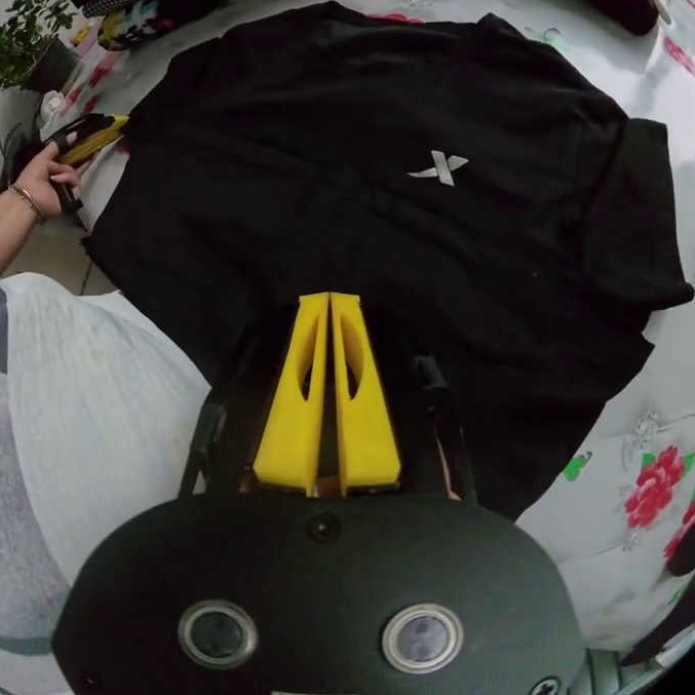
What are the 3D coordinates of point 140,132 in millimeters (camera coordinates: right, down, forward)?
(-274, -282, 250)

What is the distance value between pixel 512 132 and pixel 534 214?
6.6 centimetres

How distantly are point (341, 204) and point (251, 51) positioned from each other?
0.813ft

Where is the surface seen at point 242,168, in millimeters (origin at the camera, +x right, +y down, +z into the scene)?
(-91, -157, 213)

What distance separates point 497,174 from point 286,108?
0.19 m

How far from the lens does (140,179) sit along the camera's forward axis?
0.24 meters

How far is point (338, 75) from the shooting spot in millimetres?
187

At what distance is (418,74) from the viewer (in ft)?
0.57

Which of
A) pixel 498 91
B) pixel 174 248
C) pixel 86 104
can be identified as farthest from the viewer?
pixel 86 104

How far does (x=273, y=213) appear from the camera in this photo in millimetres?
208

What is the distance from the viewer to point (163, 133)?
237 millimetres

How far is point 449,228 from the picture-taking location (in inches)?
7.22

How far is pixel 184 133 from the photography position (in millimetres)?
229

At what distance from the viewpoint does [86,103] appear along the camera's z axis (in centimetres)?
32.8

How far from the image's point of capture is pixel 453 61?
0.532 ft

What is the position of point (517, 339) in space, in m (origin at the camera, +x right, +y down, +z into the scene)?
(0.116, -0.002, 0.181)

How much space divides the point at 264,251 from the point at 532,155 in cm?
22.1

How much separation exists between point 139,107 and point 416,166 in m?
0.43

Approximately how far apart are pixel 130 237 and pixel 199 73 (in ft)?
0.78

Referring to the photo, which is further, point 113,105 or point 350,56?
point 113,105

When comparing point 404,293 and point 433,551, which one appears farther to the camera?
point 404,293

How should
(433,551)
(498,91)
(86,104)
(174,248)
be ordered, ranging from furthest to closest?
(86,104), (174,248), (498,91), (433,551)

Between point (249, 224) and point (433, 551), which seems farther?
point (249, 224)
